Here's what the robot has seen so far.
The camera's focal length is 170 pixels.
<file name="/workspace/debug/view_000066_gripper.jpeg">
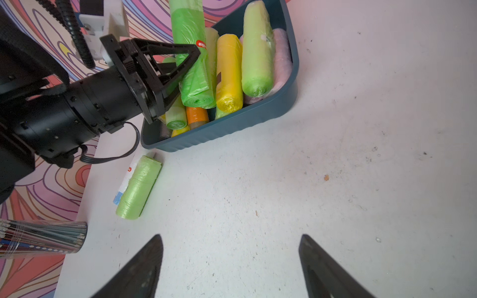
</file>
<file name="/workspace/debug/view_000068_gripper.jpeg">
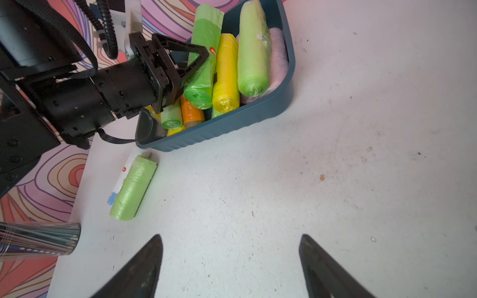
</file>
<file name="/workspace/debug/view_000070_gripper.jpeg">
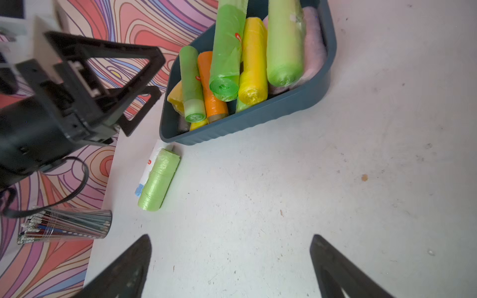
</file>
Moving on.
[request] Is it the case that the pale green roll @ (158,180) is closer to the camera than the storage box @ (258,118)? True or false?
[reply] False
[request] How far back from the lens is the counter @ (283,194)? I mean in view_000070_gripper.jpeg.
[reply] About 25.0 cm
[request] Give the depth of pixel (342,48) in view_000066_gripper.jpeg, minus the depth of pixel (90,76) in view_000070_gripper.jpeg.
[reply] 13.5 cm
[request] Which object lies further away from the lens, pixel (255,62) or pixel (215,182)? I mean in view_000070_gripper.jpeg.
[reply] Pixel (215,182)
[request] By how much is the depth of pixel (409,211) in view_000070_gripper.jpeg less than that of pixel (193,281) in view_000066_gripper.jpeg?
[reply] 10.6 cm
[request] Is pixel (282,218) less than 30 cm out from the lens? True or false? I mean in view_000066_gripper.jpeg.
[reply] True
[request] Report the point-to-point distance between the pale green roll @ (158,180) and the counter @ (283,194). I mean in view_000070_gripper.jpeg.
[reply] About 28.3 cm
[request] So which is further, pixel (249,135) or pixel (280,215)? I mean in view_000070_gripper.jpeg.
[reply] Pixel (249,135)
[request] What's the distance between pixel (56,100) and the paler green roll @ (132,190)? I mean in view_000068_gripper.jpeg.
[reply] About 24.6 cm
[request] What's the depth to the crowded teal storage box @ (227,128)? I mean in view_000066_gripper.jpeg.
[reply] About 30.0 cm
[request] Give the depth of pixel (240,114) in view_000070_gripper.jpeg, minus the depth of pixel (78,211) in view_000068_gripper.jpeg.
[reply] -31.9 cm
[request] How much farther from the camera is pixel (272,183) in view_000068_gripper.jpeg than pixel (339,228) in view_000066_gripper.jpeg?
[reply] 5.8 cm
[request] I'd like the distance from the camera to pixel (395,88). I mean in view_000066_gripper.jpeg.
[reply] About 21.8 cm
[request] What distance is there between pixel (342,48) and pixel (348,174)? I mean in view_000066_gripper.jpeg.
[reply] About 19.8 cm
